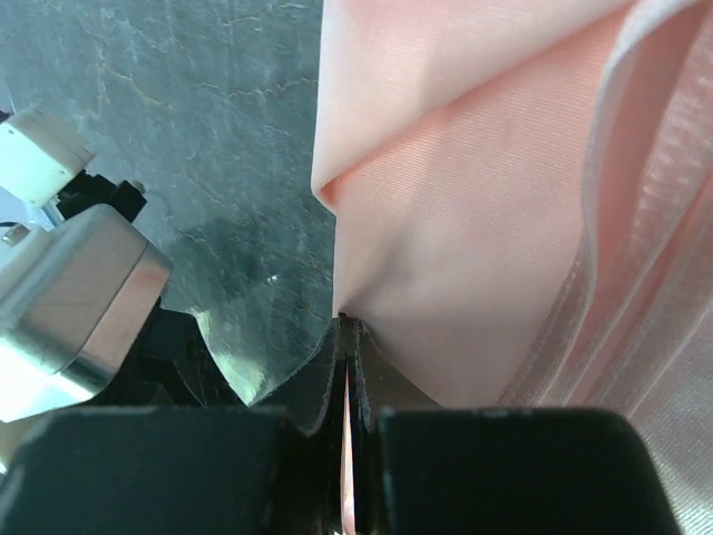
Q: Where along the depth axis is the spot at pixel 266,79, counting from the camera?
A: 14.6 cm
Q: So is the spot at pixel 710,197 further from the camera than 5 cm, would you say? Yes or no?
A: yes
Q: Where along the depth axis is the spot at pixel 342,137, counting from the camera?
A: 12.5 cm
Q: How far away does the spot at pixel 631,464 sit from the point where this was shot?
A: 3.2 cm
